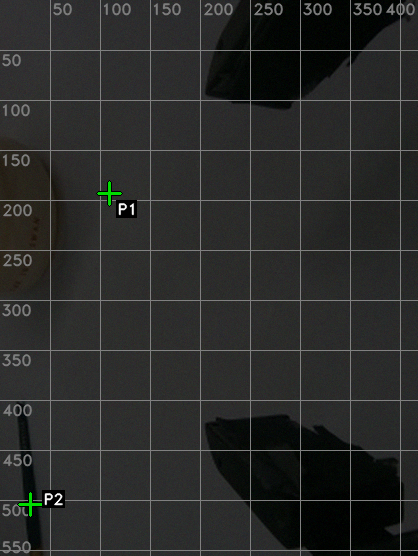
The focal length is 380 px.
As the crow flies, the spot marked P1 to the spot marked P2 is 23 centimetres.
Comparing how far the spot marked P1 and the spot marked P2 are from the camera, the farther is the spot marked P2.
